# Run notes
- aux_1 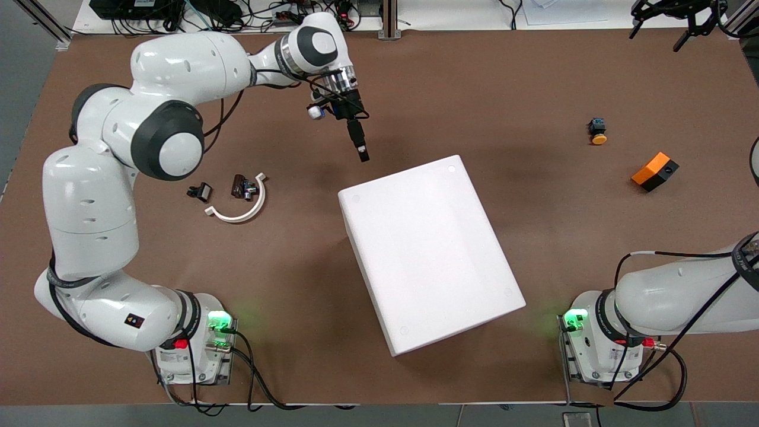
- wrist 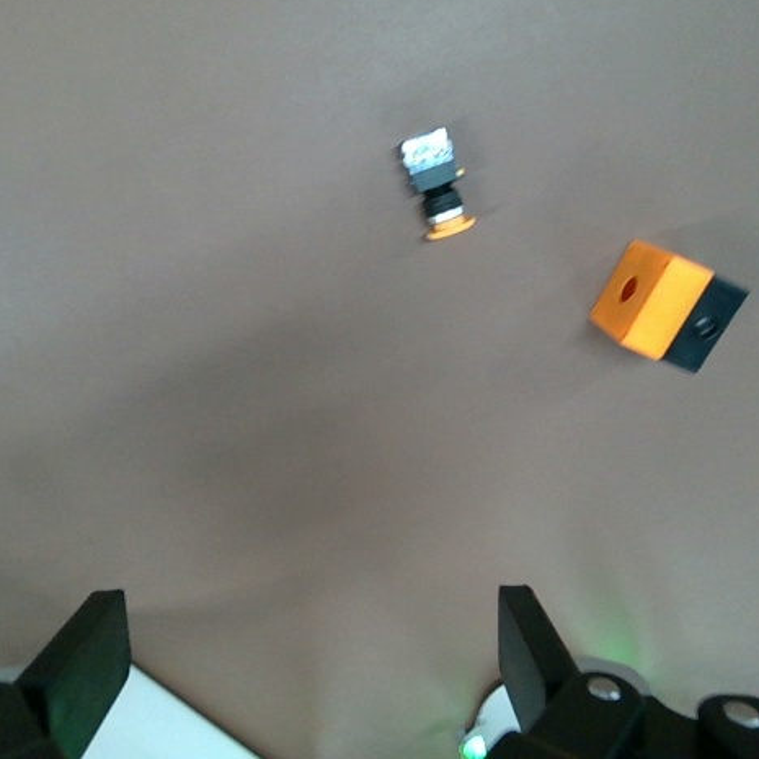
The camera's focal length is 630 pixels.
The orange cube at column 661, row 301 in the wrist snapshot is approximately 9 centimeters in width.
